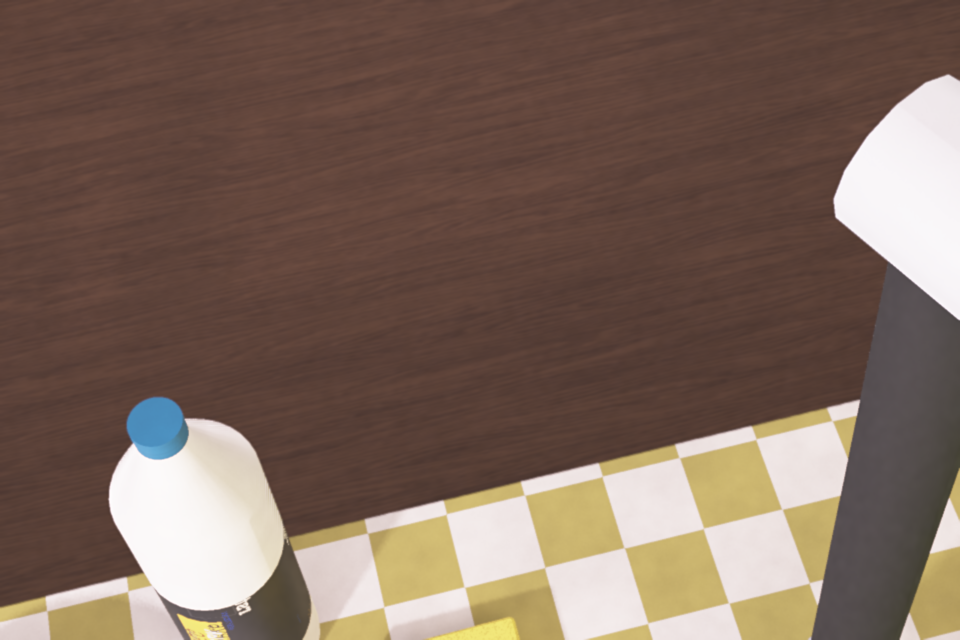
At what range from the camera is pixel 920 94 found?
52.0cm

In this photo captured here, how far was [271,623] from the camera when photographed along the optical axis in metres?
1.041

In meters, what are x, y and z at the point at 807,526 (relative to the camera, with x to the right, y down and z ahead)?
(0.231, 0.145, 1.165)

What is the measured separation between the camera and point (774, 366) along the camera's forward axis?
75.78 inches

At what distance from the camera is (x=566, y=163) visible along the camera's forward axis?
2.098 meters

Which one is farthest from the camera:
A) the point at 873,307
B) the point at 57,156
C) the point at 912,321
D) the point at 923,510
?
the point at 57,156

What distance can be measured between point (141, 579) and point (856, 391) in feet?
3.265

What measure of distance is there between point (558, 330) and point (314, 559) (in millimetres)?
836

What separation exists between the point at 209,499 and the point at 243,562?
0.206 feet

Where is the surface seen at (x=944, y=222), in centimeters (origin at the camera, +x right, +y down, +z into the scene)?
(14.2, -3.0, 50.7)

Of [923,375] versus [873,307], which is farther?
[873,307]

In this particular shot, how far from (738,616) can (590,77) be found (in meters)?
1.160

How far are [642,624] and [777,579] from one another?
10.0 cm

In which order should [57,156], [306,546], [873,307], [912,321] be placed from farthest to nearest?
1. [57,156]
2. [873,307]
3. [306,546]
4. [912,321]

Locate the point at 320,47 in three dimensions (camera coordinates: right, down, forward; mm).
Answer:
(-214, -366, 2225)

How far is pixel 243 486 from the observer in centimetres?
93.2

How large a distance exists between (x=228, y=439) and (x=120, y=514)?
7.3 centimetres

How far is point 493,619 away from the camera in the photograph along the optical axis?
114.3 cm

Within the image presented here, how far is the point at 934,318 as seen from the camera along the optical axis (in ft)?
1.814

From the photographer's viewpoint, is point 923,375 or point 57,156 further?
point 57,156

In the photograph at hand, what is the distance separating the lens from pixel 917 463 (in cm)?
64.8

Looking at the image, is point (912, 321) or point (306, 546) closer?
point (912, 321)

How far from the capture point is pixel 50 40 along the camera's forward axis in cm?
226.1
